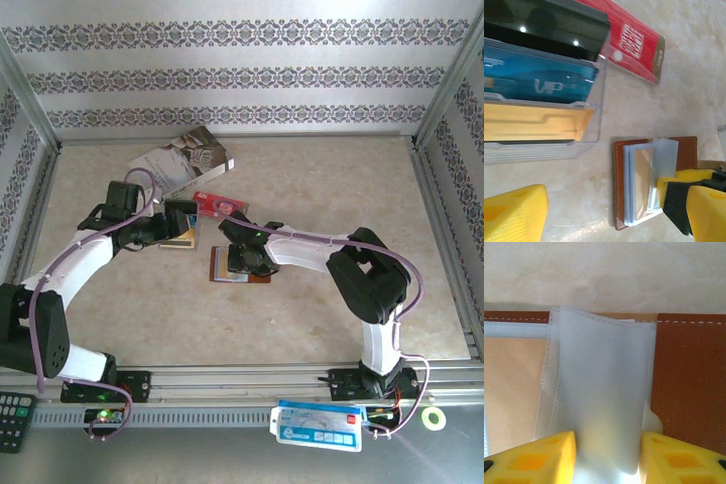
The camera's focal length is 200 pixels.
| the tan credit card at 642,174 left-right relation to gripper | Right. |
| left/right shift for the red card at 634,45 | Right 2.2 cm. |
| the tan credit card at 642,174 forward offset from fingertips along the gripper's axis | 12.6 cm. |
